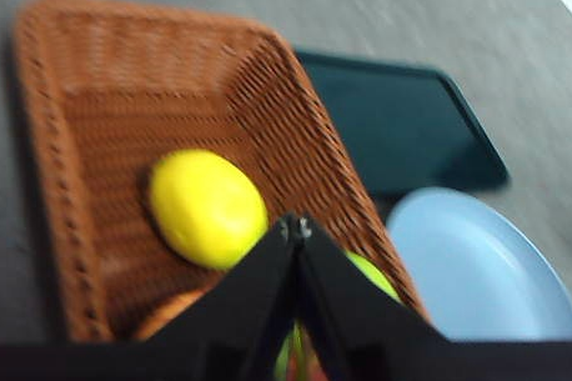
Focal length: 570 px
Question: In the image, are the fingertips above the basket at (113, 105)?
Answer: no

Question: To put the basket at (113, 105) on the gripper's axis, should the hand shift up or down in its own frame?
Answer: down

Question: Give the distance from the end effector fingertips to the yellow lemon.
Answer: 19.0 cm

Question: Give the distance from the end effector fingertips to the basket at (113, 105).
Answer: 29.1 cm

